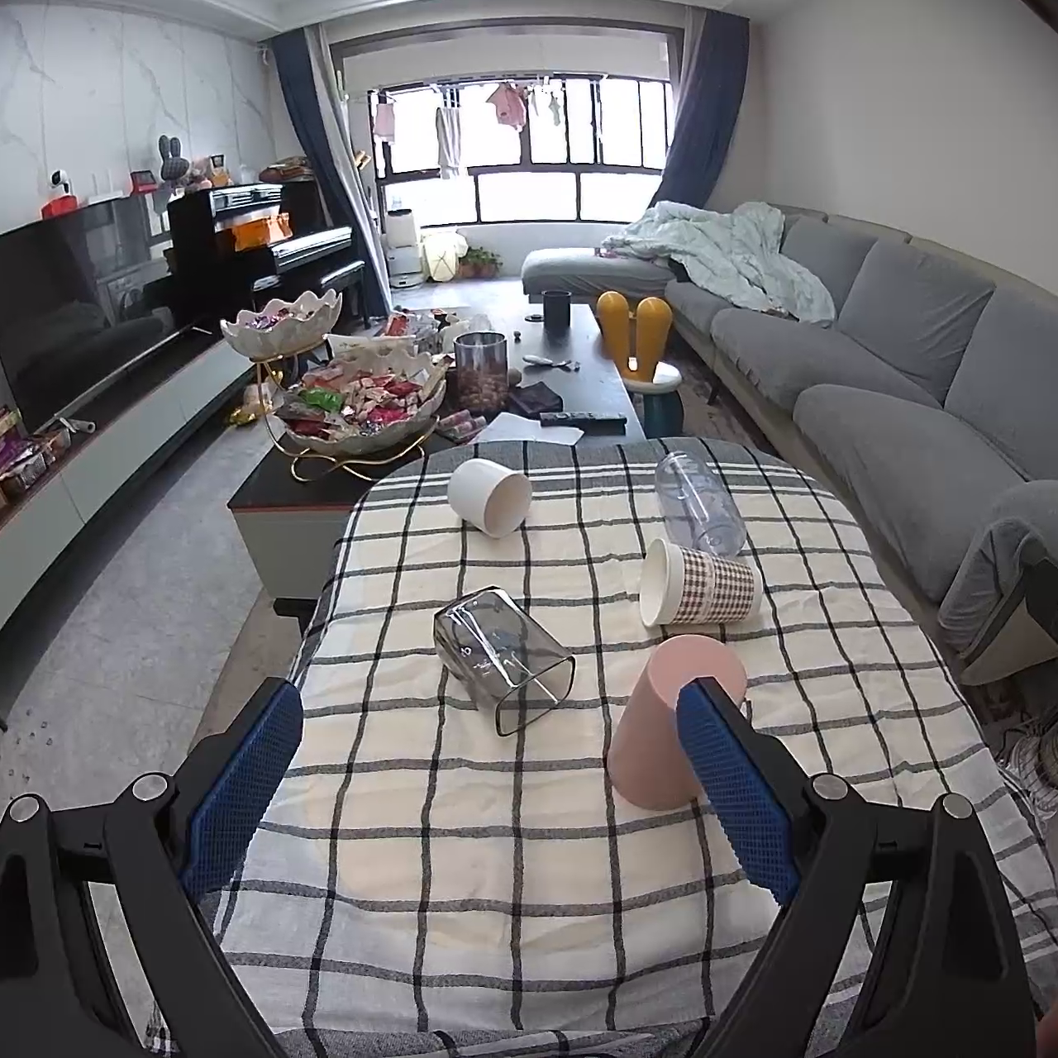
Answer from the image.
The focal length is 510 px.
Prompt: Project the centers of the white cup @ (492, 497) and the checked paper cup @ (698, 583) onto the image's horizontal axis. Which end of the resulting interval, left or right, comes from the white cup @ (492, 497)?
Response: left

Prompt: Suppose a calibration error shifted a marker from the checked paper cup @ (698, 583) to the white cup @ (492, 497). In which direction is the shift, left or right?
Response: left

